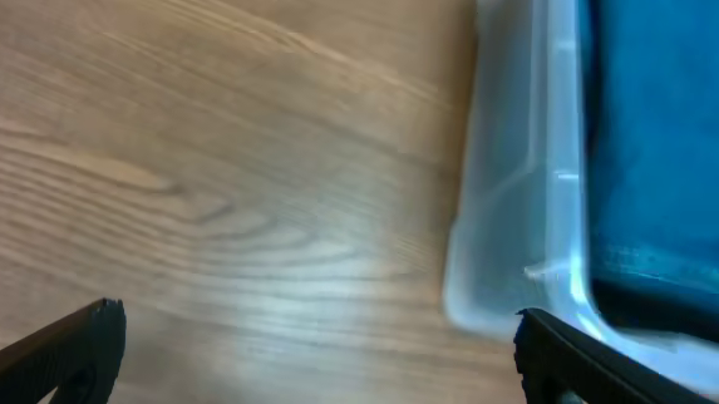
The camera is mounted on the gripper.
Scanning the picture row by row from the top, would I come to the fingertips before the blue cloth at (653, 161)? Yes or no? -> No.
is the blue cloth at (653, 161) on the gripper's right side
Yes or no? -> Yes.
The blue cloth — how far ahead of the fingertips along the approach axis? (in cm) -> Approximately 12.5 cm.
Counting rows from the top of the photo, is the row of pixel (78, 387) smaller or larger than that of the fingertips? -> Larger.
